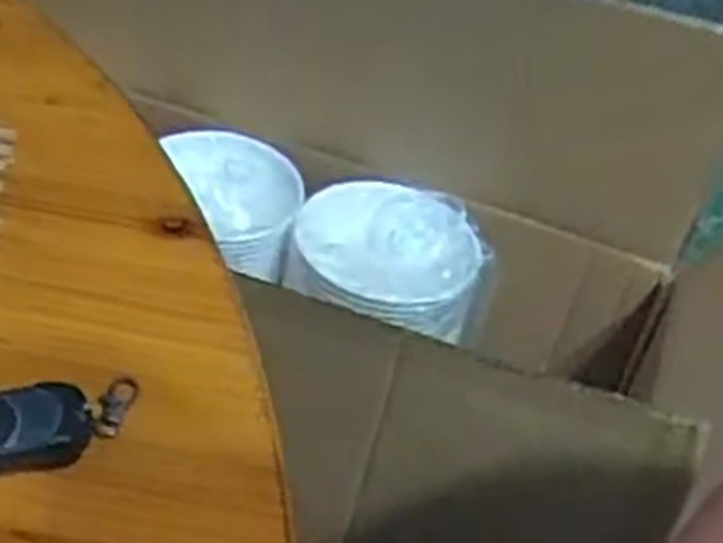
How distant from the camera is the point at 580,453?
66.6cm

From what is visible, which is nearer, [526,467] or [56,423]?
[56,423]

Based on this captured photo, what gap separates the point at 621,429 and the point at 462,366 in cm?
8.7

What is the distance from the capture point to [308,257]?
1041 millimetres

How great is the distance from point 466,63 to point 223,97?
38.6cm

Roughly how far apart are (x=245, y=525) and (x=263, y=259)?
605 millimetres

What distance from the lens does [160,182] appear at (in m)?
0.59

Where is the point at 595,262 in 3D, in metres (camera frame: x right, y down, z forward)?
(0.205, -0.009, 1.101)

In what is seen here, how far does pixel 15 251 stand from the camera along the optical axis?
0.54 m

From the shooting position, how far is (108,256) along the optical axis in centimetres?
54.9

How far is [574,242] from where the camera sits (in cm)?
108.0

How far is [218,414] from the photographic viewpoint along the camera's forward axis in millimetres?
493

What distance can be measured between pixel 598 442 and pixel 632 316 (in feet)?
1.53

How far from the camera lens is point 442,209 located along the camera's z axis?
1.10m

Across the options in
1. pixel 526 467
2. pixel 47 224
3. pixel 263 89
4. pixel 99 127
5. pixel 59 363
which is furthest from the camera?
pixel 263 89

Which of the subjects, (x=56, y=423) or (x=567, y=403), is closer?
(x=56, y=423)

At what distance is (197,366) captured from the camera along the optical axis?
514 mm

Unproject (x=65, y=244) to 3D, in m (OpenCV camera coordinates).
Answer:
(-0.141, -0.013, 0.549)

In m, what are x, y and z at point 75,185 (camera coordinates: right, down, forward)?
(-0.143, -0.043, 0.577)

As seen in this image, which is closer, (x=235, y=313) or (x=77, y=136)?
(x=235, y=313)

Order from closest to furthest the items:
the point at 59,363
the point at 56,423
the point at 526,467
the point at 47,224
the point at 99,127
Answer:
the point at 56,423
the point at 59,363
the point at 47,224
the point at 99,127
the point at 526,467

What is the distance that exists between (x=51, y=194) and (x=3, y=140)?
3.8 centimetres

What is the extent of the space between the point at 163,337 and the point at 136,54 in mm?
578
